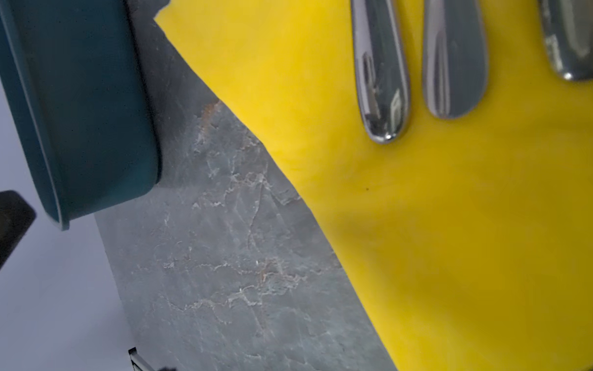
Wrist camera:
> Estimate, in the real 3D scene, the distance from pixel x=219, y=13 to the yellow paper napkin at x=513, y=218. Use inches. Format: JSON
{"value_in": 5.3}
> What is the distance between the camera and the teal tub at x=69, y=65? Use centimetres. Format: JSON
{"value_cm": 21.0}
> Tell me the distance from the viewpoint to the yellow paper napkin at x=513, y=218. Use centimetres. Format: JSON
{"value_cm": 7.6}
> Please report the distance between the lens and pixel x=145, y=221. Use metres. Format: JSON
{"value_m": 0.331}
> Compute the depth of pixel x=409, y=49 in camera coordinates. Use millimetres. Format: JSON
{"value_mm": 89}
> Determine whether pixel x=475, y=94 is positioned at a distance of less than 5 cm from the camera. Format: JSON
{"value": false}
